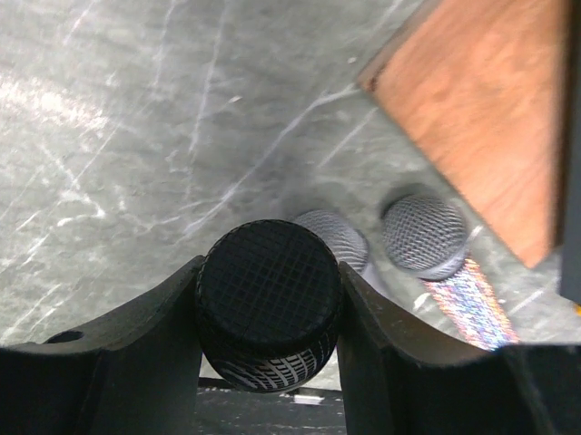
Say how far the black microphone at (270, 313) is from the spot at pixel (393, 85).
Roughly 140 millimeters.
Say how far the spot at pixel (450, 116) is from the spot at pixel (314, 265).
Roughly 146 millimeters.
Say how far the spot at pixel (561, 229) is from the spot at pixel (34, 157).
Roughly 344 millimeters.
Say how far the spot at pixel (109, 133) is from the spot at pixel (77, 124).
Roughly 14 millimeters.
